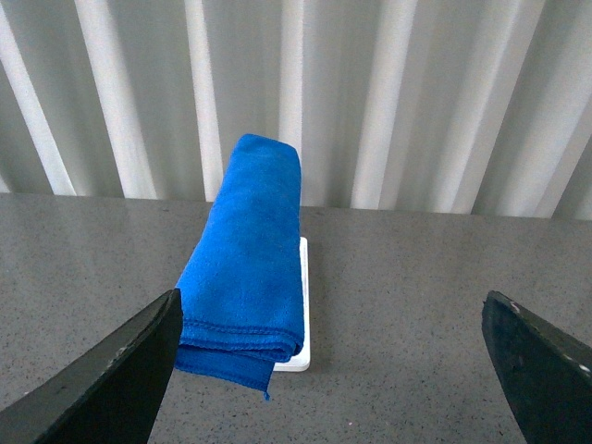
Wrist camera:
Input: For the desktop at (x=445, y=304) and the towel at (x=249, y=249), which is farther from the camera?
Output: desktop
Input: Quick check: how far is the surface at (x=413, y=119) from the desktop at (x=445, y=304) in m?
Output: 0.315
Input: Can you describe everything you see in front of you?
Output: A blue cloth hangs over a mostly hidden white object standing on a dark grey speckled surface. Behind it is a pale, curtain-like backdrop with vertical folds. The dark fingers of my gripper show at the left and right edges.
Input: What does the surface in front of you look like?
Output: It is a flat, dark grey surface with a speckled texture.
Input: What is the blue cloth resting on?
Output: The blue cloth is draped over a white object that is mostly hidden beneath it.
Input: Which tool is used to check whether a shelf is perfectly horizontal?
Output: A spirit level
